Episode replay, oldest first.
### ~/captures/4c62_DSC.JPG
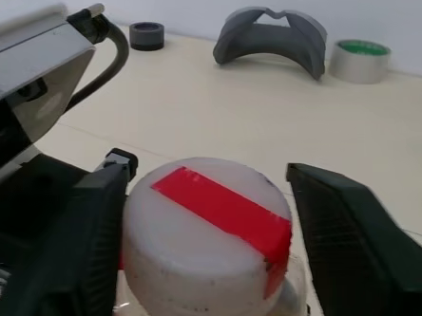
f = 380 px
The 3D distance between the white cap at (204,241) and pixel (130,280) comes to 21mm.
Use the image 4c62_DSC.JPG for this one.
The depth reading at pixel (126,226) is 86mm.
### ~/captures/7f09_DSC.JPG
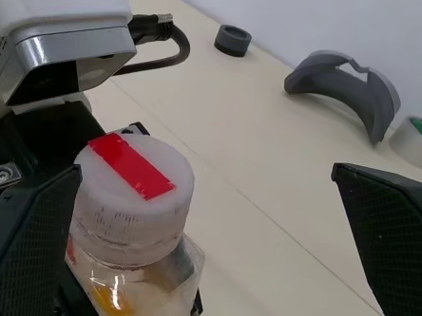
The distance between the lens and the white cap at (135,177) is 107mm.
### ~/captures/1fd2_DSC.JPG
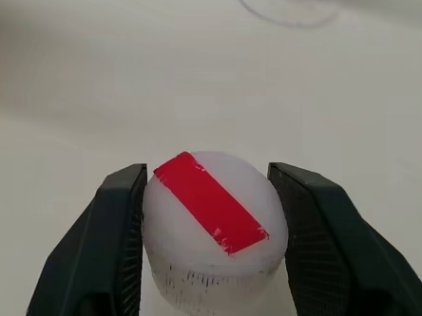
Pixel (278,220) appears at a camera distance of 84mm.
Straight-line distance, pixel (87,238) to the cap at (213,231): 26mm.
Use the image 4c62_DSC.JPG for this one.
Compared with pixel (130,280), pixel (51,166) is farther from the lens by 39mm.
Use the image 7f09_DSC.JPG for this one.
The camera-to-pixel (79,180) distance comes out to 94mm.
